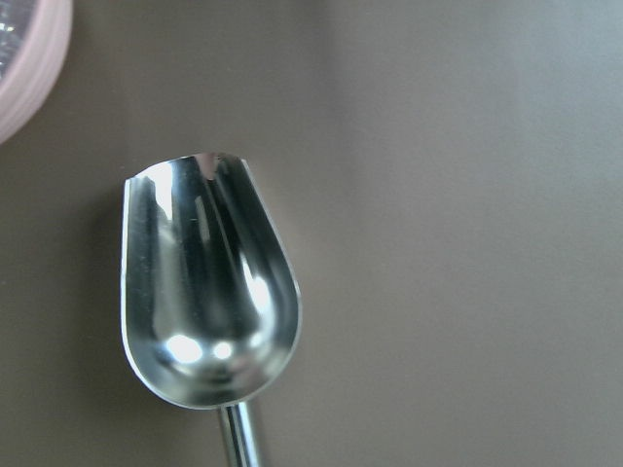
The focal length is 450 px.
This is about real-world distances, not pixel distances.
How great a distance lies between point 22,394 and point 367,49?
1.002 feet

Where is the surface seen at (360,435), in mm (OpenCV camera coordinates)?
(31, 134, 296)

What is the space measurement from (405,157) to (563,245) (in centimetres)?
12.5

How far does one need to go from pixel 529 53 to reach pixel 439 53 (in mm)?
62

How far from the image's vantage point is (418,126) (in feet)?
0.964

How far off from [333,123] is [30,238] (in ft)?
0.657

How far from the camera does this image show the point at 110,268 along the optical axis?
279 mm

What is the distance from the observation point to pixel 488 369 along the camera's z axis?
303 millimetres

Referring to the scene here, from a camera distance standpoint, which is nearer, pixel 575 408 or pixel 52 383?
pixel 52 383

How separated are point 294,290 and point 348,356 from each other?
2.72 inches

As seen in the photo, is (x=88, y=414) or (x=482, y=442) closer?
(x=88, y=414)

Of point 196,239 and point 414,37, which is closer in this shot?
point 196,239

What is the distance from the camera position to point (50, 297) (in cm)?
27.6

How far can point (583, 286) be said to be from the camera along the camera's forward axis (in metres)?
0.308

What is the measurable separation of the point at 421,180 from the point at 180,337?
0.178 metres

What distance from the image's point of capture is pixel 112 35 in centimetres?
27.5

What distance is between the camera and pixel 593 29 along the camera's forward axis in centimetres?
30.3

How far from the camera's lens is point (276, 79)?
11.20 inches

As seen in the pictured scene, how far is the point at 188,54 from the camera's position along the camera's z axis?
0.279 m

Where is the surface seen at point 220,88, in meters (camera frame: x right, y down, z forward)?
(-0.058, -0.090, 0.281)

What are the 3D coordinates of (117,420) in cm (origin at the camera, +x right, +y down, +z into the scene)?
(-12.2, 11.8, 28.2)
